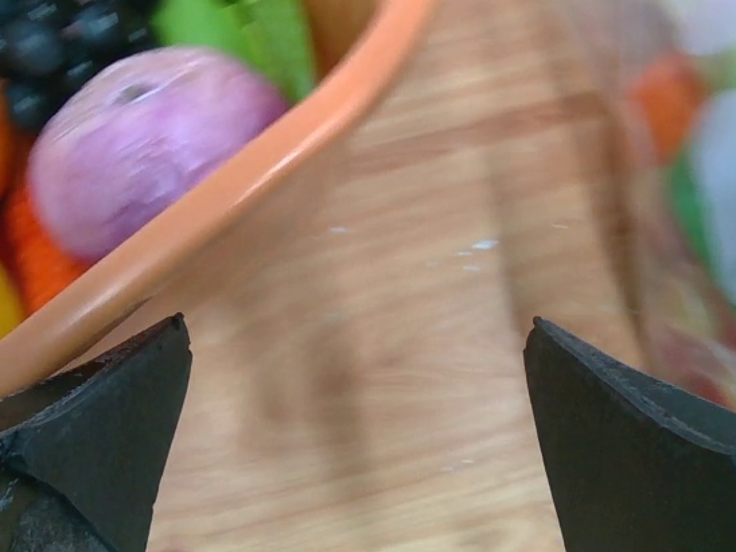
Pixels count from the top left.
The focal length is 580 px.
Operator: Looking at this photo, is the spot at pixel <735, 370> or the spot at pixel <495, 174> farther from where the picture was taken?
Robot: the spot at pixel <495, 174>
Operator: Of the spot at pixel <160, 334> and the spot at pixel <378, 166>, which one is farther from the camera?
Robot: the spot at pixel <378, 166>
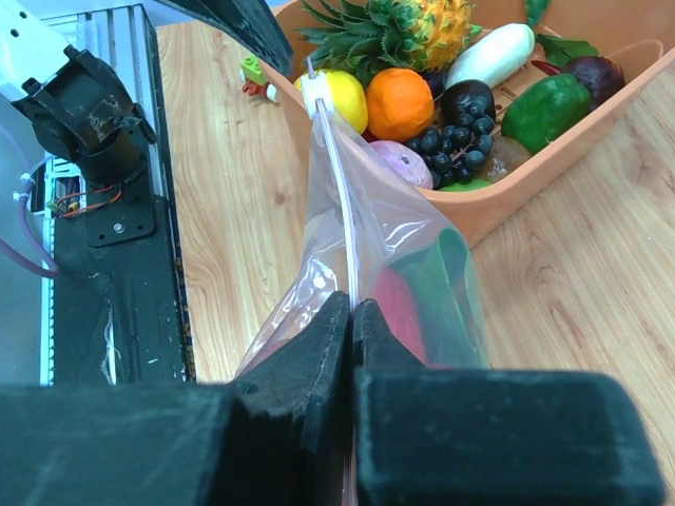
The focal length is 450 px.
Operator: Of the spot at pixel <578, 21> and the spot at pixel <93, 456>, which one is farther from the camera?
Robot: the spot at pixel <578, 21>
